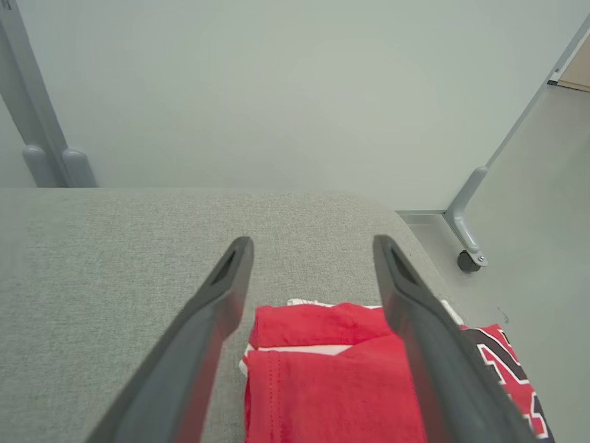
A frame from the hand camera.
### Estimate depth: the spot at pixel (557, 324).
0.837 m.

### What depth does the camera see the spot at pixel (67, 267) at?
0.254 m.

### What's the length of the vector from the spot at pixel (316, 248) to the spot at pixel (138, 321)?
0.178 m.

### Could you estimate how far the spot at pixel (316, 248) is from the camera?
0.328 m.

